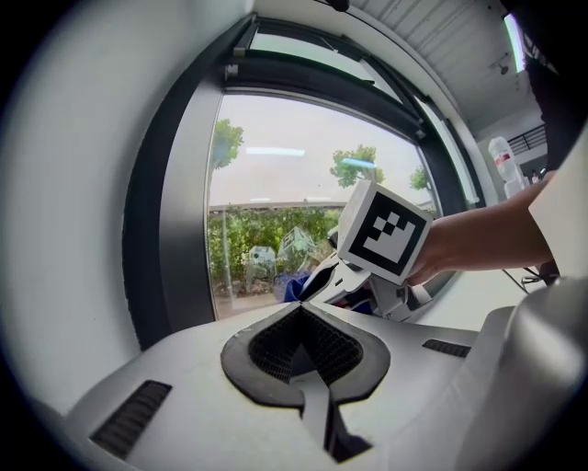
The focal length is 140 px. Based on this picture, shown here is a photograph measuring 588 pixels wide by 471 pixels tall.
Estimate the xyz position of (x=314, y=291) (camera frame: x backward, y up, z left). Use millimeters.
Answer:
(-185, -79, -22)

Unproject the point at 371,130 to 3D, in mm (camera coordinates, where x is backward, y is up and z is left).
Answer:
(-440, 418, -292)

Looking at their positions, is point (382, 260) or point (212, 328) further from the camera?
point (382, 260)

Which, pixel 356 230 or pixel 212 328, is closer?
pixel 212 328

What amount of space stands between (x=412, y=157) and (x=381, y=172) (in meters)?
0.273

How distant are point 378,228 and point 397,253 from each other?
2.5 centimetres

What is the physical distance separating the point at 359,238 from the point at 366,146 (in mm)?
526

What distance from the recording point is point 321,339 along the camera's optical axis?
0.077 m

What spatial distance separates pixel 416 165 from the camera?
0.506 metres

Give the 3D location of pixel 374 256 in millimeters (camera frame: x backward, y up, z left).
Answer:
(-92, -16, -54)

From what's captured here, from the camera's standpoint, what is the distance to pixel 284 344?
8.0 centimetres

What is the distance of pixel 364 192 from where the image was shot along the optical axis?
0.302ft

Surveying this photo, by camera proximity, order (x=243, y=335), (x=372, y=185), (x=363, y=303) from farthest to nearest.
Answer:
(x=363, y=303) > (x=372, y=185) > (x=243, y=335)

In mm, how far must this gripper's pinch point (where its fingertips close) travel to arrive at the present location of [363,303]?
62

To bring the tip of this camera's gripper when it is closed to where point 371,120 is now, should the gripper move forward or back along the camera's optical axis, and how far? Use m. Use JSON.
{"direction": "forward", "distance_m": 0.296}

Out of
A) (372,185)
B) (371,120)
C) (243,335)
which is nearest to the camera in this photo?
(243,335)

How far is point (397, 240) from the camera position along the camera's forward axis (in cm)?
8.9

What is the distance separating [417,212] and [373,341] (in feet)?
0.305

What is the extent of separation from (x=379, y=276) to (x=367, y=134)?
1.905ft

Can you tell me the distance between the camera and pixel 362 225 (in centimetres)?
9.1

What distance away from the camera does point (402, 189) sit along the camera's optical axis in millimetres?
479

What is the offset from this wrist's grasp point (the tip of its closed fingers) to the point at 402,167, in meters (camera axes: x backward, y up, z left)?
(-0.374, 0.342, -0.443)

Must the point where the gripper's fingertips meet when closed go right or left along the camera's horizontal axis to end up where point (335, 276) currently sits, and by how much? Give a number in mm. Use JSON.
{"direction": "right", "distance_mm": 31}

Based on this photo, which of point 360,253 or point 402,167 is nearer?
point 360,253

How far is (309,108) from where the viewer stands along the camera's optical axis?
36.3 centimetres

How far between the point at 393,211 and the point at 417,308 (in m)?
0.134

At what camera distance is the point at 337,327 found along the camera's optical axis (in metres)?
0.068
